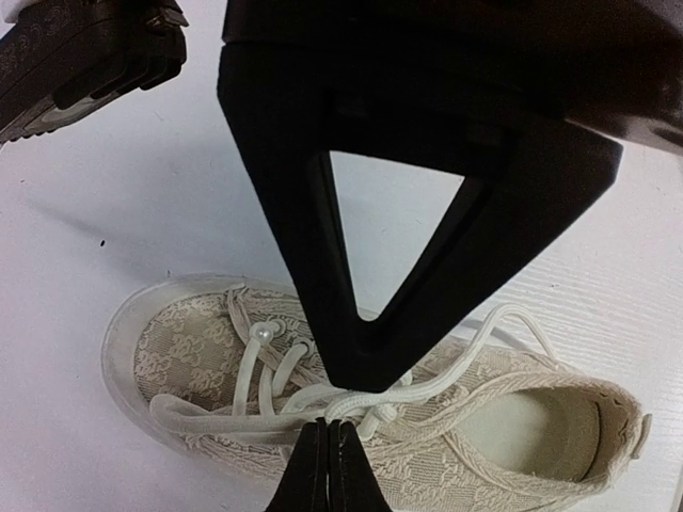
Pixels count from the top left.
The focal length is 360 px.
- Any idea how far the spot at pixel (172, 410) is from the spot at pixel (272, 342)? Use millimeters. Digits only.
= 50
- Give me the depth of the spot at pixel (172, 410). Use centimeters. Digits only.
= 12.6
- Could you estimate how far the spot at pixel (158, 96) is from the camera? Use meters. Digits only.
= 0.288
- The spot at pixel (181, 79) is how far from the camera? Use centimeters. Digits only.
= 29.5
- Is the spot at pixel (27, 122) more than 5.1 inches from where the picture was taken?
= No.
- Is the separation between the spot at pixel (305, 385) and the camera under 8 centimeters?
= No.
